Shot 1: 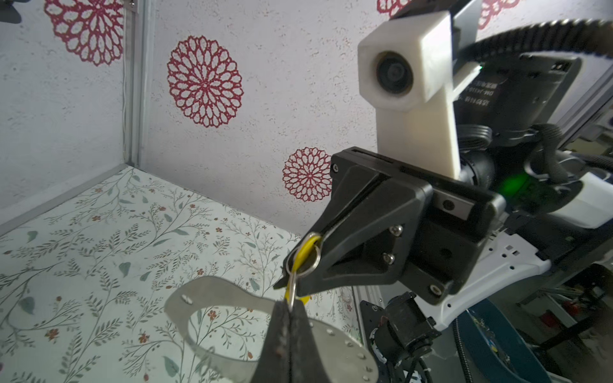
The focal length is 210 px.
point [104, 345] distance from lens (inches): 12
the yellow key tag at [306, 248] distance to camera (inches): 4
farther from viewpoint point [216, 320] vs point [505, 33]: point [216, 320]
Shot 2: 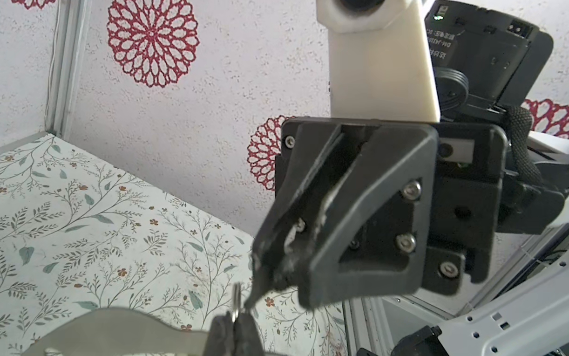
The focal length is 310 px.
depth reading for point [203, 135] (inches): 27
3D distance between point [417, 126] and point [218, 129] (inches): 23
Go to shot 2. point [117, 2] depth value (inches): 23
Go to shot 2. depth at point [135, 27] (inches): 24
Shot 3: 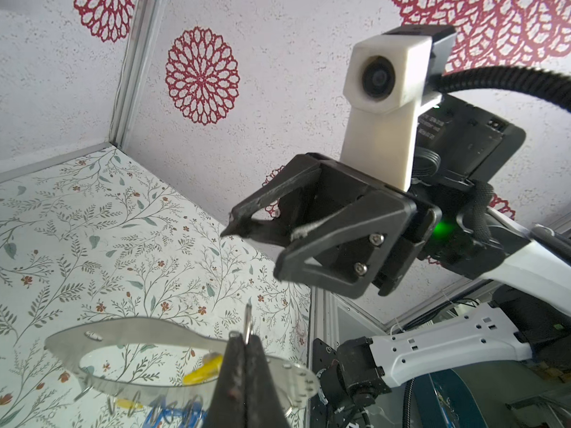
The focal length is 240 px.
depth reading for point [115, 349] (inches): 13
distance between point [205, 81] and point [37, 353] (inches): 24
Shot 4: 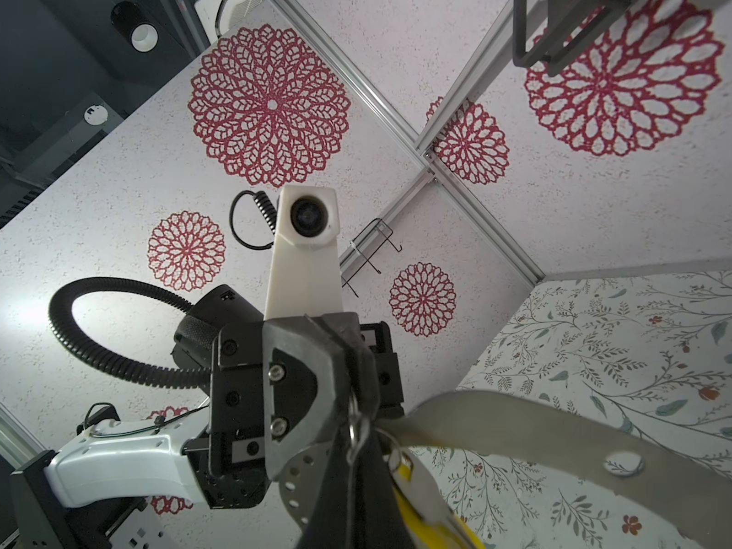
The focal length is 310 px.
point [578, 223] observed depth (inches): 23
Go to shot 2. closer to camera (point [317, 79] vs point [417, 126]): point [417, 126]
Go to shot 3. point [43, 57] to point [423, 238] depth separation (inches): 8
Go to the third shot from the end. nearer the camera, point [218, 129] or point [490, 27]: point [490, 27]
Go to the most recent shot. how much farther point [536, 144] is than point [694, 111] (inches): 7
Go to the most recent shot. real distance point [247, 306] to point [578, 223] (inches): 24
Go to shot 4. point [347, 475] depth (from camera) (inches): 3
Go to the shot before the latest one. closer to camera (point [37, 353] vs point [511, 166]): point [37, 353]
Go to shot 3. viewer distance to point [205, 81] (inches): 23
